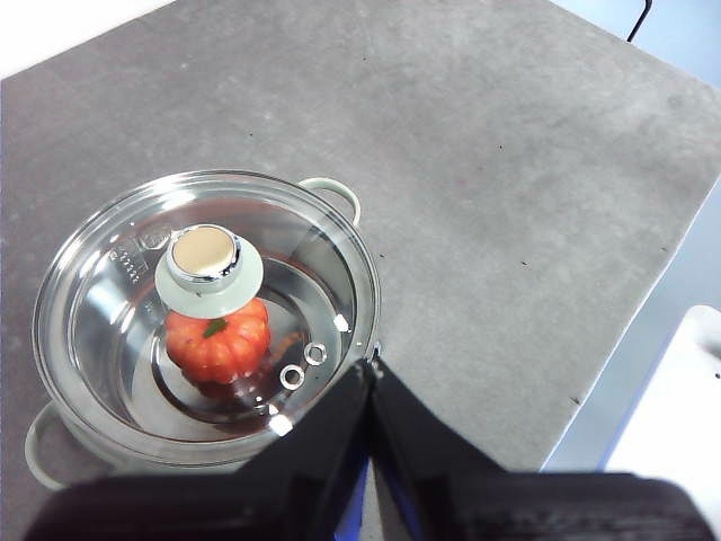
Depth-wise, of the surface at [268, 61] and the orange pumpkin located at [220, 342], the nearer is the orange pumpkin located at [220, 342].
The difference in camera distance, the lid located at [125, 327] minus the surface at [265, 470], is 14in.
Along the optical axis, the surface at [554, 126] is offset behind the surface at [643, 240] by 4in.
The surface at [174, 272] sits 13in from the camera.
